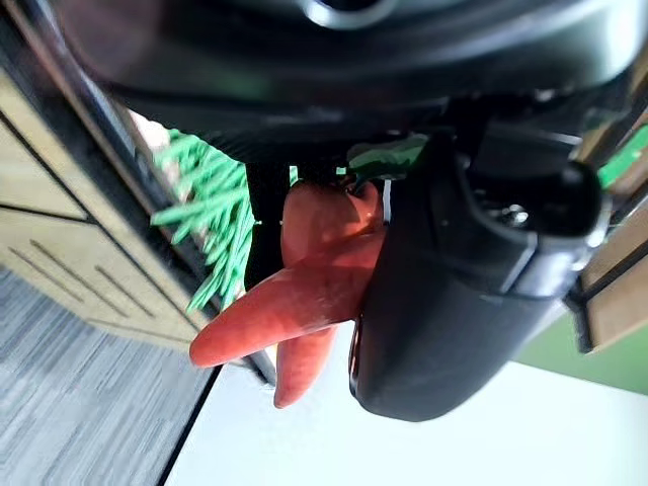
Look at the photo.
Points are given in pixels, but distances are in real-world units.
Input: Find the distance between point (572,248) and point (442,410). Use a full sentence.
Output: The distance separating point (572,248) and point (442,410) is roughly 6 centimetres.
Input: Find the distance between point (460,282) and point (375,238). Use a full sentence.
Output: The distance separating point (460,282) and point (375,238) is roughly 5 centimetres.
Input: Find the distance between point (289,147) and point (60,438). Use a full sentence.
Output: The distance separating point (289,147) and point (60,438) is roughly 129 centimetres.
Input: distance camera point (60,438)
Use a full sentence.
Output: The depth at point (60,438) is 90 centimetres.
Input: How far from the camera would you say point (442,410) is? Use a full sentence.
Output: The range from the camera to point (442,410) is 9 centimetres.
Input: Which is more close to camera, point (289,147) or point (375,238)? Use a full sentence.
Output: In the depth comparison of point (289,147) and point (375,238), the closer one is point (289,147).
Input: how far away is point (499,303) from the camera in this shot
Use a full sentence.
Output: The estimated depth of point (499,303) from the camera is 6 centimetres.
